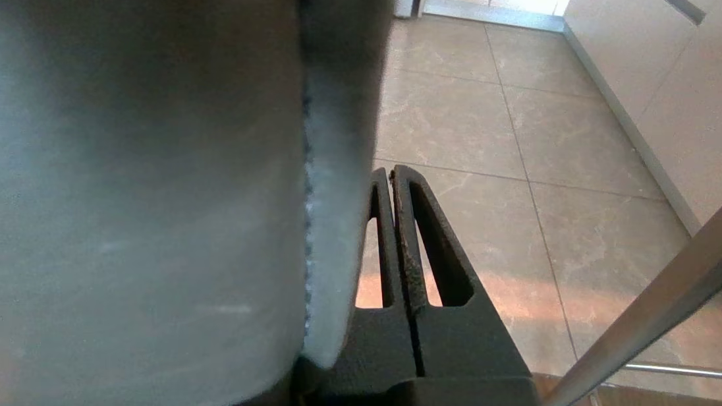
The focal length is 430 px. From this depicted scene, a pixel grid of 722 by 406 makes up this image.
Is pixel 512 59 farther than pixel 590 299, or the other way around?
pixel 512 59

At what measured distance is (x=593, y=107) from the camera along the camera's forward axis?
5.459 feet

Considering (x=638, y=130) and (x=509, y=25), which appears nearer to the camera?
(x=638, y=130)

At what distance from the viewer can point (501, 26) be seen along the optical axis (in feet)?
7.018

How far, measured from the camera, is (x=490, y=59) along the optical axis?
6.146 ft

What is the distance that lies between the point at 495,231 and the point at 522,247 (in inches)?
3.23

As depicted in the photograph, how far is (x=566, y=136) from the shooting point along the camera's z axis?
150.8cm

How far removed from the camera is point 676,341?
95.0cm

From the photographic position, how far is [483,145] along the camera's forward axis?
4.660 ft

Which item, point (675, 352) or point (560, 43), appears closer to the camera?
point (675, 352)

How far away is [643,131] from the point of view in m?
1.475

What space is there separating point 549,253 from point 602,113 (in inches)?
32.93

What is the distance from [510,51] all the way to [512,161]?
0.836 meters

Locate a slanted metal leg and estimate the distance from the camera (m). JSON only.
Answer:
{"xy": [660, 314], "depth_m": 0.569}

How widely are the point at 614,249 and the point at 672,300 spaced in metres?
0.664

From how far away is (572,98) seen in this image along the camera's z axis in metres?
1.700

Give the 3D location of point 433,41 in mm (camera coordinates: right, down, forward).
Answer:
(333, -742, 1941)

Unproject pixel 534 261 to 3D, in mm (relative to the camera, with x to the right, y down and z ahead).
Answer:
(447, 151, 1092)
